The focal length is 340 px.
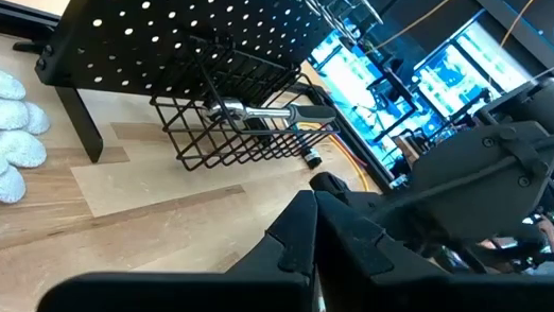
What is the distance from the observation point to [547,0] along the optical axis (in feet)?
10.98

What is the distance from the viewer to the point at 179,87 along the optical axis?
378 mm

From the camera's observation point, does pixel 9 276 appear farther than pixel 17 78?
No

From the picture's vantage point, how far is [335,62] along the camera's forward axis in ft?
14.01

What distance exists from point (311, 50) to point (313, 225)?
429mm

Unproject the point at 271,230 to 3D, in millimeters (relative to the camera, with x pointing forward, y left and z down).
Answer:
(77, 1, 17)

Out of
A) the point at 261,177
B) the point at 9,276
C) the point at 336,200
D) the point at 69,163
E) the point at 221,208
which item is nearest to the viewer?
the point at 336,200

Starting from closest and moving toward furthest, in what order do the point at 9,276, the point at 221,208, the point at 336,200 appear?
the point at 336,200
the point at 9,276
the point at 221,208

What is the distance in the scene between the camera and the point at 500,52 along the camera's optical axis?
357.1 cm

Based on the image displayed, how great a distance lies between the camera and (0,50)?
0.30 meters

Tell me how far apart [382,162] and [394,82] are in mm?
3374

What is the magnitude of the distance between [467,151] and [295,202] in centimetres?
21.2

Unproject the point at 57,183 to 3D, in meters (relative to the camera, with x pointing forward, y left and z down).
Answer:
(0.260, 0.166, 0.020)

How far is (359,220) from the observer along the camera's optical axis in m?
0.08

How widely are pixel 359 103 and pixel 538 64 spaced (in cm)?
184.9

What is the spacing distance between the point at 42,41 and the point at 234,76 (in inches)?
7.75

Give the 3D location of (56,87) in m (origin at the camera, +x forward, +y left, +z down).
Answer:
(0.314, 0.203, -0.063)

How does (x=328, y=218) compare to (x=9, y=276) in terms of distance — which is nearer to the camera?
(x=328, y=218)

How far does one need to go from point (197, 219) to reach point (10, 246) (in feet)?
0.50

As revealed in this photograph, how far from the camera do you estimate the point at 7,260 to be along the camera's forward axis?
20.7 centimetres

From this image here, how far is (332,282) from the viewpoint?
0.08 m

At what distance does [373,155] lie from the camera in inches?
36.08

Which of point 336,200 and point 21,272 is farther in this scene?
point 21,272
